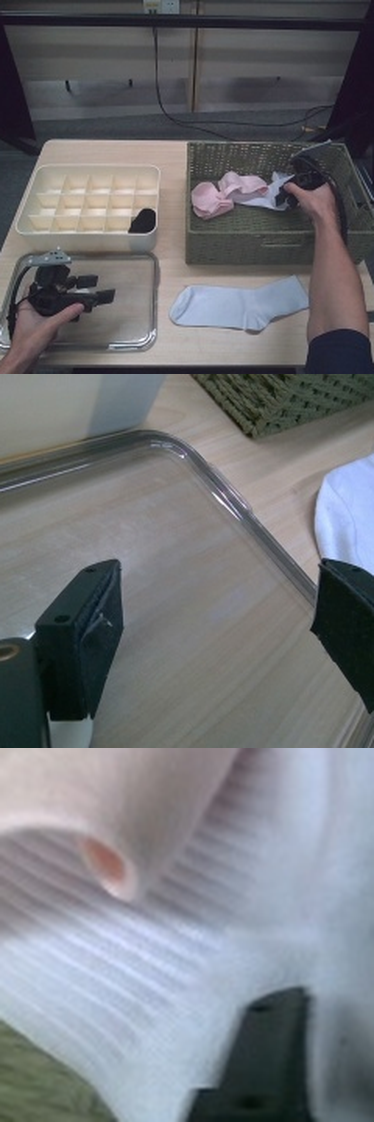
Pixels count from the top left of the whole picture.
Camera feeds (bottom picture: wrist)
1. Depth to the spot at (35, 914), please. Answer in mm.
134 mm.
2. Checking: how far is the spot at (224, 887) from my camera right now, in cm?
11.7 cm.
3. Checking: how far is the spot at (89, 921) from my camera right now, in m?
0.131 m.
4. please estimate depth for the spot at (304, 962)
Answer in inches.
3.7 in.
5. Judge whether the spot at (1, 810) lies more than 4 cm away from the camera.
Yes.
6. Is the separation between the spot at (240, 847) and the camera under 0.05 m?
No.
